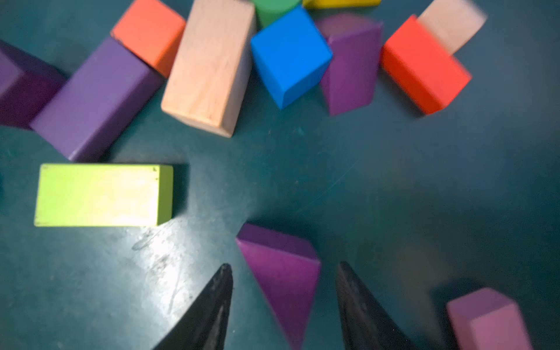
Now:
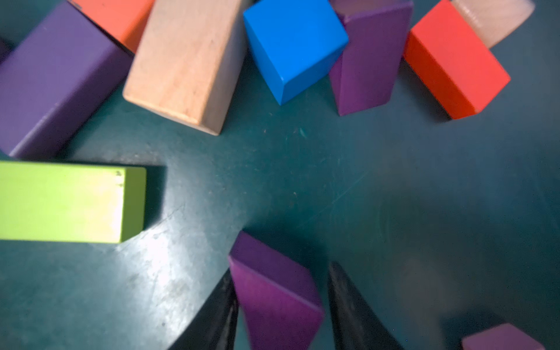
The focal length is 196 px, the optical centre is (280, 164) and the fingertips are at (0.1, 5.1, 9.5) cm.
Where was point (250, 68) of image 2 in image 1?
[256, 82]
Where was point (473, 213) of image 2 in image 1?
[450, 193]
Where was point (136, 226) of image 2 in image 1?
[167, 213]
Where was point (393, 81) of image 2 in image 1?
[374, 85]
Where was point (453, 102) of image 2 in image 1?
[424, 100]
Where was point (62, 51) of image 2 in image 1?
[108, 77]
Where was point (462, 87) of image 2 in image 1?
[430, 87]
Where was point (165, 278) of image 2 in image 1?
[190, 258]
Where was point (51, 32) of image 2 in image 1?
[99, 62]
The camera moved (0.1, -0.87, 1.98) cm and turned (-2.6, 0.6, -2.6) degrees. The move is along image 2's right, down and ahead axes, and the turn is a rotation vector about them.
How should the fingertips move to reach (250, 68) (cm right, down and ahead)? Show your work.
Match in image 1: (256, 82)
Lens distortion: small
With the camera's turn undone = (256, 82) rotated by (2.6, -0.6, 2.6) degrees = (257, 70)
Parallax in x = 257 - 250 = 7 px, too small to triangulate
Depth ≈ 10.3 cm
Right of the camera ≈ -1.5 cm
Down from the camera ≈ -4.7 cm
Offset = (right, down, depth) - fingertips = (-1.5, -4.7, 10.3) - (0.1, 5.1, 9.5) = (-1.6, -9.8, 0.8) cm
Between the fingers? no
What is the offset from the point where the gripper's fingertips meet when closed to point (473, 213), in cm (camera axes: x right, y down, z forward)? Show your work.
Match in image 1: (450, 193)
Lens distortion: small
With the camera's turn undone = (450, 193) rotated by (2.6, -0.6, 2.6) degrees = (444, 191)
Parallax in x = 444 - 473 = -29 px
Pixels from centre = 444 - 280 = 164 px
Depth = (focal length * move right - pixels from centre * move ahead) / parallax = (196 * 0.1 - 164 * 1.98) / (-29) = (19.6 - 324.72) / (-29) = -305.12 / (-29) = 10.5 cm
Right of the camera = (x - centre x) * depth / focal length = (473 - 280) * 10.5 / 196 = 10.3 cm
Down from the camera = (y - centre y) * depth / focal length = (213 - 164) * 10.5 / 196 = 2.6 cm
Offset = (right, down, depth) - fingertips = (10.3, 2.6, 10.5) - (0.1, 5.1, 9.5) = (10.2, -2.5, 1.0) cm
Between the fingers? no
